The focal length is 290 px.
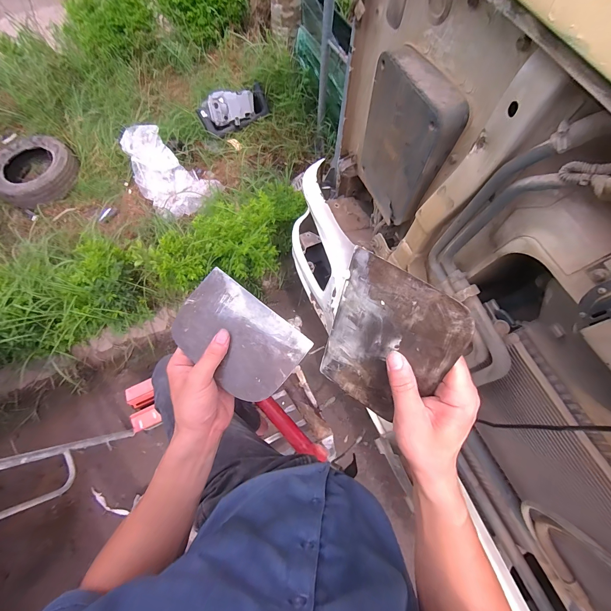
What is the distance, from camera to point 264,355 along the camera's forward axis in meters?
0.344

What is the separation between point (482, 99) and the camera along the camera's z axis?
0.486 meters

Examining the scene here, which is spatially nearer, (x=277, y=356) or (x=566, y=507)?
(x=277, y=356)

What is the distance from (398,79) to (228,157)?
2.275 m

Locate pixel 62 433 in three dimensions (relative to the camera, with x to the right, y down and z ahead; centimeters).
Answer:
(-159.4, 84.1, 192.8)

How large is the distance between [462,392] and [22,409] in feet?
8.600

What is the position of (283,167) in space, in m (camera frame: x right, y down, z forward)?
(-0.184, -1.152, 2.450)

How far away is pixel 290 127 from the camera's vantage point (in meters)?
2.451

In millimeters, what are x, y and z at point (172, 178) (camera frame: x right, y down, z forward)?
(-1085, -1035, 2390)

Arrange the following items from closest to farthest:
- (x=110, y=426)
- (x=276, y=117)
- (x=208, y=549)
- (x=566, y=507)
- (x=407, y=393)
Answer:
1. (x=407, y=393)
2. (x=208, y=549)
3. (x=566, y=507)
4. (x=110, y=426)
5. (x=276, y=117)

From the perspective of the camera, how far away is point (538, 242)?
1.506 feet

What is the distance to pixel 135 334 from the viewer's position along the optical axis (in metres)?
2.094

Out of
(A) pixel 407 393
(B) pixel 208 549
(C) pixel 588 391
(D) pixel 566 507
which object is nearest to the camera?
(A) pixel 407 393

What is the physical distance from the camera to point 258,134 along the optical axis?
2.568m

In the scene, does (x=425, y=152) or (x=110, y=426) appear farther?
(x=110, y=426)

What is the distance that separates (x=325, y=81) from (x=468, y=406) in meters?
2.465

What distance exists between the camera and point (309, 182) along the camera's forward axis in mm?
1157

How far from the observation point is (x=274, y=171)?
7.914 feet

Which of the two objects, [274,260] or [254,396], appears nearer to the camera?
[254,396]

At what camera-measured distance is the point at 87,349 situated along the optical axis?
6.627ft

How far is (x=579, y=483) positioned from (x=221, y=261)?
185.3 cm

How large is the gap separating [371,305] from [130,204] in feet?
8.763

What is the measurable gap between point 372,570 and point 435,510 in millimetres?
121
